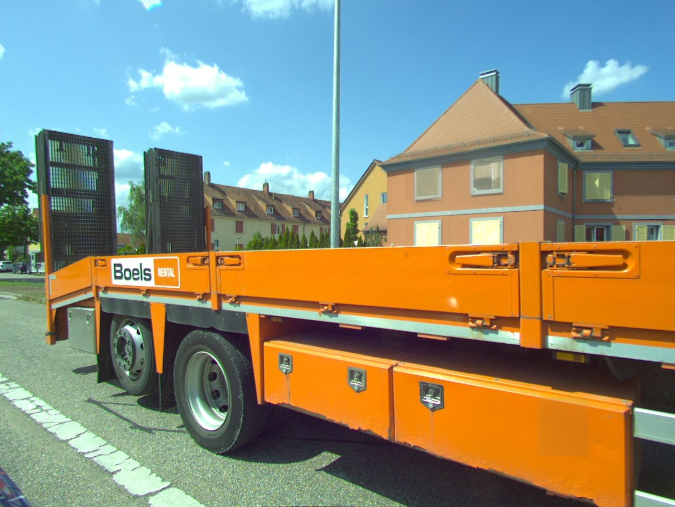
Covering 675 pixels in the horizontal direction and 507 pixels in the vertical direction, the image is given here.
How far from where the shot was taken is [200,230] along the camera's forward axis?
715 centimetres

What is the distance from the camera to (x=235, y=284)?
2855mm

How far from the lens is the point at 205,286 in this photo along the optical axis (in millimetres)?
3061

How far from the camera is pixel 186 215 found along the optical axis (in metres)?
6.96

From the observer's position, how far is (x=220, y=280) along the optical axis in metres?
2.95

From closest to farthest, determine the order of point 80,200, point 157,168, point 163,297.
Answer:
point 163,297 → point 80,200 → point 157,168

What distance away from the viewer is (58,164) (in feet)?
17.9

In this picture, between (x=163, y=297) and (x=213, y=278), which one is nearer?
(x=213, y=278)

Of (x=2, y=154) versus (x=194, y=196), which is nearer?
(x=194, y=196)

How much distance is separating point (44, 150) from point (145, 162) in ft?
4.97

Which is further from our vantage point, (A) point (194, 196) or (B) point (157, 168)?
(A) point (194, 196)

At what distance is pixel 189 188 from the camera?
6994 millimetres

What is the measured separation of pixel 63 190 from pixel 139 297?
8.99 ft

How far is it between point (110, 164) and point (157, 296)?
10.9 ft

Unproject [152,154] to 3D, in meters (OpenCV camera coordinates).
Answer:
(-2.95, -1.53, 6.54)

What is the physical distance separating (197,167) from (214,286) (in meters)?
4.69

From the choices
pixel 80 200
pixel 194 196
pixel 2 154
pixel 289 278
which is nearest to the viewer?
pixel 289 278

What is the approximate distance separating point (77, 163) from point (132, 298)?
2920mm

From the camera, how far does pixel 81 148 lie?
584cm

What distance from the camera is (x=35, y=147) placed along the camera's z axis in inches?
215

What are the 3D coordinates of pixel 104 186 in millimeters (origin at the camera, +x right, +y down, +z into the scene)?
(-3383, -947, 5934)

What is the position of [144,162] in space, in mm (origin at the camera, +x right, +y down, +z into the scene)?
(-3134, -1425, 6672)

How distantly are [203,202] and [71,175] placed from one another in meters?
2.09
